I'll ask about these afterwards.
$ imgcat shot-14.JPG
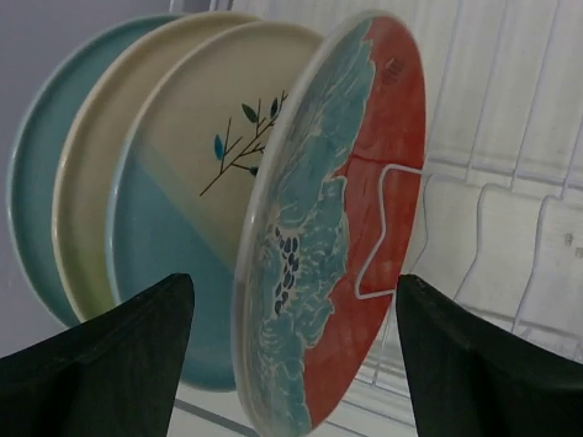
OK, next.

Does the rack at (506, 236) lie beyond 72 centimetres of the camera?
no
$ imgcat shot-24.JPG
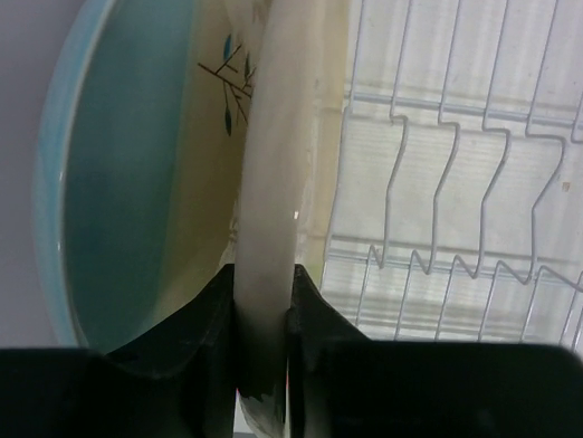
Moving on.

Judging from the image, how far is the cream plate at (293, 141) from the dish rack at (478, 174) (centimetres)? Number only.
24.7
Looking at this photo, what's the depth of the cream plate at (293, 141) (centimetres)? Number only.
10.7
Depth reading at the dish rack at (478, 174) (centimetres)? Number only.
31.4
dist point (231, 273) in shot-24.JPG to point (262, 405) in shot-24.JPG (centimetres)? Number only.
3.9
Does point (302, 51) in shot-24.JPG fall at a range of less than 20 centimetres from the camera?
yes
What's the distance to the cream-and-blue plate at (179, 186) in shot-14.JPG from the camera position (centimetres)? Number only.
22.8
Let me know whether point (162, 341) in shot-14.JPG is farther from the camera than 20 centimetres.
no
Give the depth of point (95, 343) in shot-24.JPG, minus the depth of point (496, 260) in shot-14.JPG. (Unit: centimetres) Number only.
-19.9
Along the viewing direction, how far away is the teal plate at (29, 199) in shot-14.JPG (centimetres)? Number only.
22.6
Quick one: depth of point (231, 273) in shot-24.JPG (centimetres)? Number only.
13.2
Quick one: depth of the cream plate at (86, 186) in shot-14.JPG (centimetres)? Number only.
21.7
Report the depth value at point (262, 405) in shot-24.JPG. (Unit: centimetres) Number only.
11.5
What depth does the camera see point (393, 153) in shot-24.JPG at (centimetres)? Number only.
31.0
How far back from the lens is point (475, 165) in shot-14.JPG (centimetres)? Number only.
33.5
